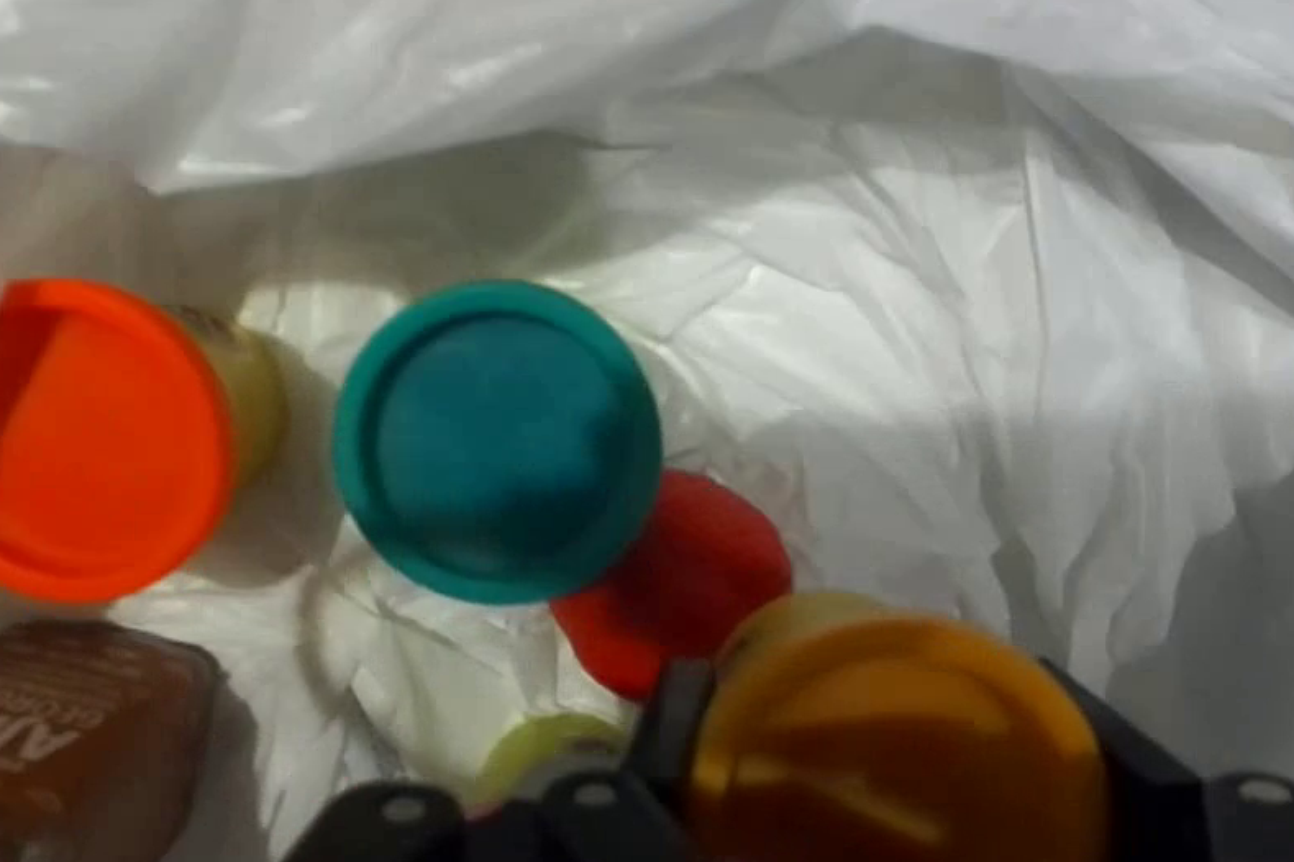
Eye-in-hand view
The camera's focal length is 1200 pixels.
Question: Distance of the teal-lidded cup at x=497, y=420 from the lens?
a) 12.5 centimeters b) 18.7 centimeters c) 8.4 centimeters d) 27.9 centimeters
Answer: b)

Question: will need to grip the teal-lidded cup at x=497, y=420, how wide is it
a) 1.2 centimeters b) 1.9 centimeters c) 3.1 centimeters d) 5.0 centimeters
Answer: d)

